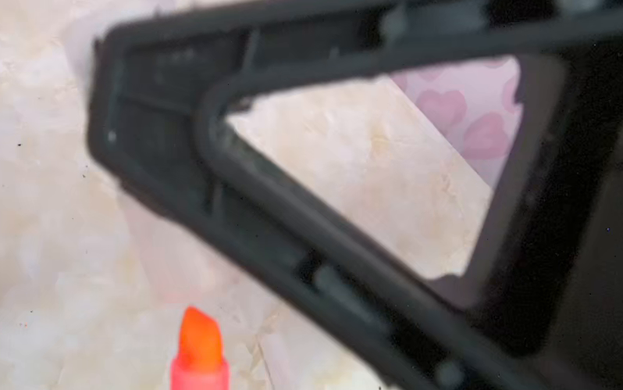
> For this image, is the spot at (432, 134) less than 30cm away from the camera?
No
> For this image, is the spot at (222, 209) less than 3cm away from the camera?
No
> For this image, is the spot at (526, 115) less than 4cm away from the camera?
No
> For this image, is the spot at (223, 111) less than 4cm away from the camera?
No
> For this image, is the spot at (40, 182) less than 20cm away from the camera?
No
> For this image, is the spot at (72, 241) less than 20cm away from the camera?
No
